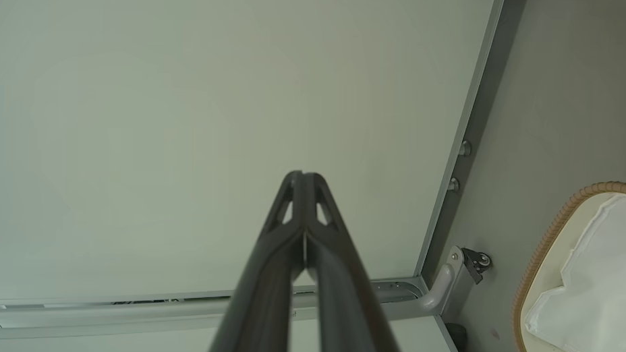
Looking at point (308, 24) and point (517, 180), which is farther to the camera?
point (517, 180)

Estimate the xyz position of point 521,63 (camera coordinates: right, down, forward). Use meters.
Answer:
(0.396, -0.214, 0.631)

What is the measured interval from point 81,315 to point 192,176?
0.457 m

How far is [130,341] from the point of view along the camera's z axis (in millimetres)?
737

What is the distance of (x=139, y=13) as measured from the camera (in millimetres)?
514

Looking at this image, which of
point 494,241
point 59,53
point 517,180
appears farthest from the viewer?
point 494,241

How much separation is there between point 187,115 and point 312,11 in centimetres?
30.4

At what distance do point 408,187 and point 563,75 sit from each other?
36.4 cm

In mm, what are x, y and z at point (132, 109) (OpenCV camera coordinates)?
(-343, -126, 598)

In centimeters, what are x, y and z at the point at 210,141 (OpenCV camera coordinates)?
(-20.8, -7.0, 65.8)

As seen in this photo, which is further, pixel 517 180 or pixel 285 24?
pixel 517 180

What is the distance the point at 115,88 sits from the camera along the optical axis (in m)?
0.571

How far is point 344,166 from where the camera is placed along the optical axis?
2.413 feet

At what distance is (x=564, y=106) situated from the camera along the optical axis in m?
0.547

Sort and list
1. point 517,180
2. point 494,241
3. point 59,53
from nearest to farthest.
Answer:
point 59,53
point 517,180
point 494,241

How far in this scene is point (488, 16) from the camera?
59.6 cm

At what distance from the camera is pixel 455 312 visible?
0.903 metres

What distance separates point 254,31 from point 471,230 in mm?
669

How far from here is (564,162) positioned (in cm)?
55.8

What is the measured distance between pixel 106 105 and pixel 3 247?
1.552ft

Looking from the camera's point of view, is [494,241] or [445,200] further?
[445,200]

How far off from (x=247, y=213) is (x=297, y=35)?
0.413 m

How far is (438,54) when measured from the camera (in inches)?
24.53
